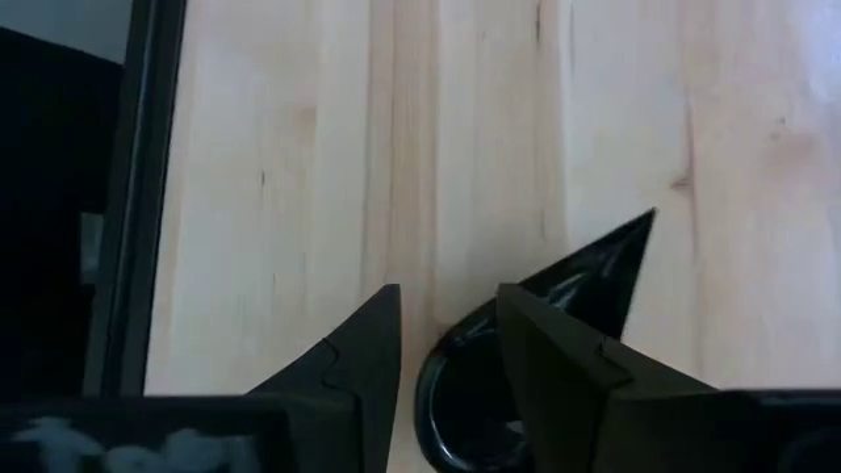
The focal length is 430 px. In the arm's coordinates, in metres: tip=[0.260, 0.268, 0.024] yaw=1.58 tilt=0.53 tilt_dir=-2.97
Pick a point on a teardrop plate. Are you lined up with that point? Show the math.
Teardrop plate: pixel (593, 284)
Going straight down, the gripper lands at: (458, 307)
Error right in the picture: about 0.037 m
Error up in the picture: about 0.007 m
Picture right, in the arm's axes = (cos(yaw), sin(yaw)) = (cos(1.58), sin(1.58)) = (-0.009, 1.000)
Picture up, in the arm's axes = (-sin(yaw), cos(yaw)) = (-1.000, -0.009)
Move = error right * picture right + error up * picture up = 0.037 * (-0.009, 1.000) + 0.007 * (-1.000, -0.009) = (-0.007, 0.037) m
Goal = tip + move = (0.260, 0.268) + (-0.007, 0.037) = (0.253, 0.305) m
Length of the move = sqrt((-0.007)^2 + 0.037^2) = 0.038 m
Lined up (within 0.02 m)? 0.038 >= 0.02, so no
